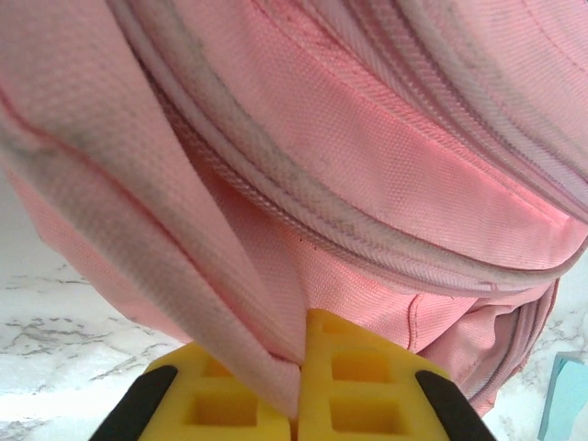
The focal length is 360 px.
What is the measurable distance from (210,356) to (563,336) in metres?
0.384

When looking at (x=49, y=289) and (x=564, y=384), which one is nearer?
(x=49, y=289)

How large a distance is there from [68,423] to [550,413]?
385 mm

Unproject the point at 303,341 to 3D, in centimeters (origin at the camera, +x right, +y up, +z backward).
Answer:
(0.2, -2.4, -7.2)

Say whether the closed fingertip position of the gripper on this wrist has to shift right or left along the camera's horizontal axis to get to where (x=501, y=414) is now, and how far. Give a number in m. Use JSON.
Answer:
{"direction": "right", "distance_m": 0.167}

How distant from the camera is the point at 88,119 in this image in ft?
0.176

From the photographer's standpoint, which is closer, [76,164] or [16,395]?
[76,164]

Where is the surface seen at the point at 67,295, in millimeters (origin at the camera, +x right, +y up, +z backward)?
(-82, -28, -130)

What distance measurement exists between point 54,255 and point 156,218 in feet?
0.312

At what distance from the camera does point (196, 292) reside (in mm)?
58

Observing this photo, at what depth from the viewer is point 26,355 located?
125 millimetres

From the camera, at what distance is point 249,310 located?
0.208 feet

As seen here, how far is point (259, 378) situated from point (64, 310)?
107 millimetres

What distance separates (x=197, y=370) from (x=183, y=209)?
0.029 metres

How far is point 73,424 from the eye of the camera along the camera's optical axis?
13.4 cm

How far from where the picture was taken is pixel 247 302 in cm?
6.3

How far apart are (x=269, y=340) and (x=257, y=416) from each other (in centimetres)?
1.4

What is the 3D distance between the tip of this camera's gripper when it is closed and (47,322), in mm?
95

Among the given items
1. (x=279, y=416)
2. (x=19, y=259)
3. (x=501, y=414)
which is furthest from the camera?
(x=501, y=414)

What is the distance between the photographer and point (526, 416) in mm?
306

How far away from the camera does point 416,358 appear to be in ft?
0.224

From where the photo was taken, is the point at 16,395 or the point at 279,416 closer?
the point at 279,416

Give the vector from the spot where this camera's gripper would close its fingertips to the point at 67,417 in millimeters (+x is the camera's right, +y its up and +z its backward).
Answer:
(-85, -44, -38)

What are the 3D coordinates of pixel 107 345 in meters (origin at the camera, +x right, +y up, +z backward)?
(-0.072, -0.049, -0.138)

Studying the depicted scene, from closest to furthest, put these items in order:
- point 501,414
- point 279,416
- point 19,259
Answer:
point 279,416, point 19,259, point 501,414

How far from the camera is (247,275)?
0.066 meters

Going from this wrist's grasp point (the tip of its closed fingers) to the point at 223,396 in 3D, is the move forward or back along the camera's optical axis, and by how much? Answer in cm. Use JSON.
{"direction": "back", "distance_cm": 3.6}
